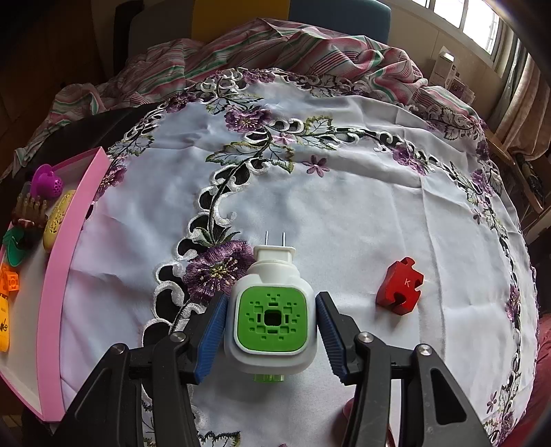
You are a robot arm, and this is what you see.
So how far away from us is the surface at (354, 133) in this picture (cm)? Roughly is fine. Approximately 24 cm
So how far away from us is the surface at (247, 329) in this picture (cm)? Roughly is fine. Approximately 10 cm
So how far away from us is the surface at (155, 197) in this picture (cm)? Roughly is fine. Approximately 18 cm
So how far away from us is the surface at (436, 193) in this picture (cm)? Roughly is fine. Approximately 21 cm
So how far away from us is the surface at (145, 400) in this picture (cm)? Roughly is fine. Approximately 10 cm
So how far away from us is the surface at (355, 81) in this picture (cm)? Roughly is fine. Approximately 30 cm
